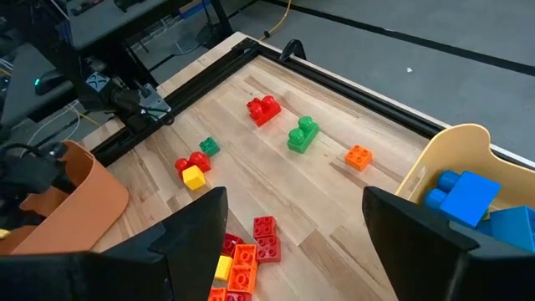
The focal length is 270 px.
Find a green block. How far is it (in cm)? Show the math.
Position in the image: (302, 135)
Opposite edges: (292, 149), (312, 119)
Apparent size = √((312 − 292)² + (149 − 119)²) = 36 px
Physical size ≈ 6.6 cm
Distance from the camera = focal length × physical size / apparent size = 270 × 6.6 / 36 = 49.5 cm
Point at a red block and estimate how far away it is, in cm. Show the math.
Position in the image: (264, 108)
Opposite edges: (251, 116), (274, 99)
Apparent size = √((274 − 251)² + (116 − 99)²) = 29 px
Physical size ≈ 6.2 cm
Distance from the camera = focal length × physical size / apparent size = 270 × 6.2 / 29 = 57.7 cm
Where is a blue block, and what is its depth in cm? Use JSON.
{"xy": [512, 221], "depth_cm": 28.9}
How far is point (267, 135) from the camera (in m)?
0.56
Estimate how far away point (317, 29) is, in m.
2.46
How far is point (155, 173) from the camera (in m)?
0.59
